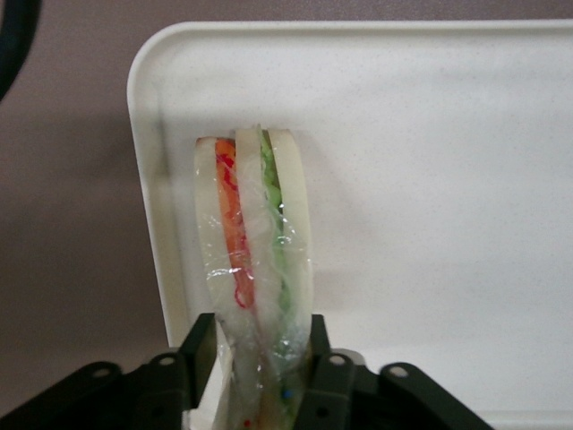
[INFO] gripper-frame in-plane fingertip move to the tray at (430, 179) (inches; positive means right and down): 3.5, -2.7
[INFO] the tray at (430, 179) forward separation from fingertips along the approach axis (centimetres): 3.4
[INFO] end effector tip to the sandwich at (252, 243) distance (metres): 0.052
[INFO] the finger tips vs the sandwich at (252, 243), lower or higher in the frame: lower
